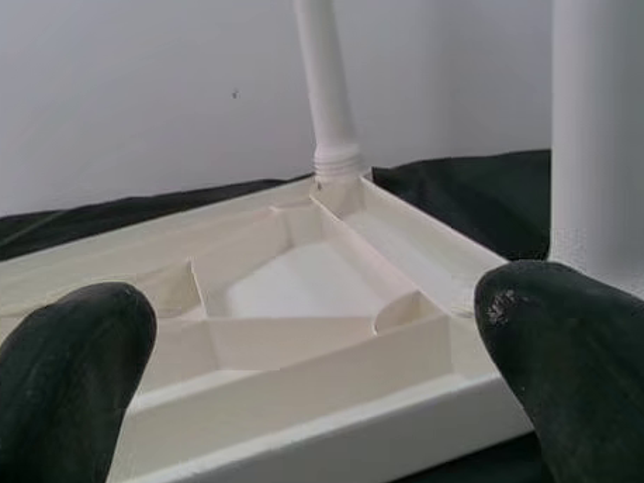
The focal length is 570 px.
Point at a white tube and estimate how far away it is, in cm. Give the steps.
Position in the image: (338, 159)
Edges: (301, 47), (338, 42)
Size in pixels = sqrt((338 - 301)**2 + (47 - 42)**2) = 37 px
True size ~ 3.0 cm
Distance from the camera = focal length * true size / size in pixels = 570 * 3.0 / 37 = 46.2 cm
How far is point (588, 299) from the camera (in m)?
0.077
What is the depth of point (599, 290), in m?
0.079
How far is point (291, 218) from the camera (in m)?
0.456
